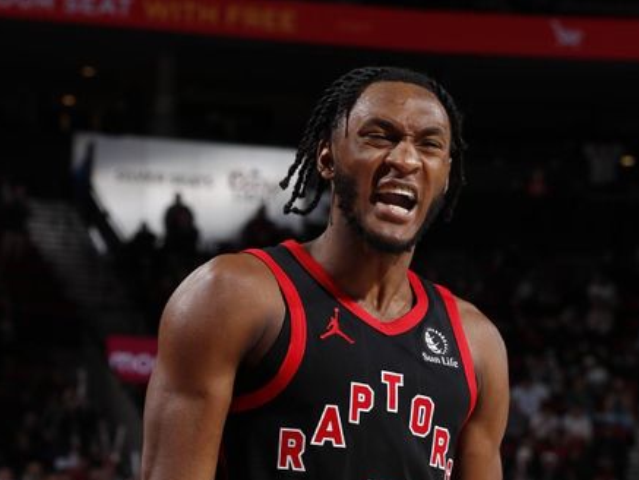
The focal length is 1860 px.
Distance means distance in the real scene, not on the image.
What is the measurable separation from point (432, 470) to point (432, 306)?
36 cm

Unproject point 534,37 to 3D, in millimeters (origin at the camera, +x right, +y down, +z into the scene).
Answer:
(3024, -2848, 26268)

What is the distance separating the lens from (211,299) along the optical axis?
3.41 metres

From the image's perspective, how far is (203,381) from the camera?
341 centimetres

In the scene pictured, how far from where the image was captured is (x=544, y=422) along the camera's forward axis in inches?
820

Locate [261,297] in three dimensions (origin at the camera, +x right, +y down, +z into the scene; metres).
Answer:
(-0.11, 0.11, 3.46)

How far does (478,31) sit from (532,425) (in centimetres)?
745

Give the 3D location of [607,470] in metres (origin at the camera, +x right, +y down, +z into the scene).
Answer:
(3.02, 2.41, 19.47)

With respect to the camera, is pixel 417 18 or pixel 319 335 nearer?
pixel 319 335

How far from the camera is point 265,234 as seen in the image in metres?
25.8

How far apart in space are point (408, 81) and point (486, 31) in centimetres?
2297

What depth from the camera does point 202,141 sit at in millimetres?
27670

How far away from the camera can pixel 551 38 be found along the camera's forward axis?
26.2 m

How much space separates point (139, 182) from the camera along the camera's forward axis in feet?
90.1

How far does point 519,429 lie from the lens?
20980 mm

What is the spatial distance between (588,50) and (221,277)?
23211mm

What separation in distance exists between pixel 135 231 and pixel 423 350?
23124mm

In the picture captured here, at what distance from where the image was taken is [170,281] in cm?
2406

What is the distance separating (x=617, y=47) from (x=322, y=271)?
23048 millimetres

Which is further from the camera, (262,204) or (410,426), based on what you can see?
(262,204)

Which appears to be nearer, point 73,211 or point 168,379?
point 168,379
